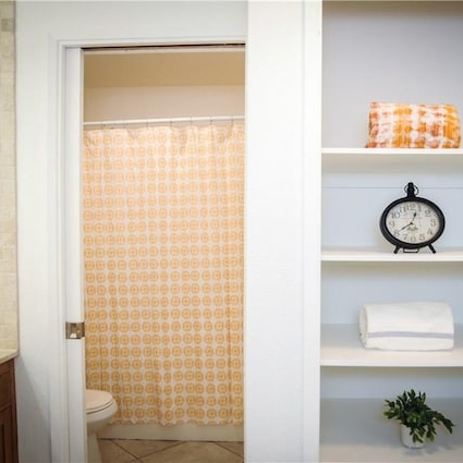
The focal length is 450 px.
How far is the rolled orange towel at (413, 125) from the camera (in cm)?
154.1
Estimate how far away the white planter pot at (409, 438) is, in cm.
160.7
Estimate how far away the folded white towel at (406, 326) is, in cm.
155.2
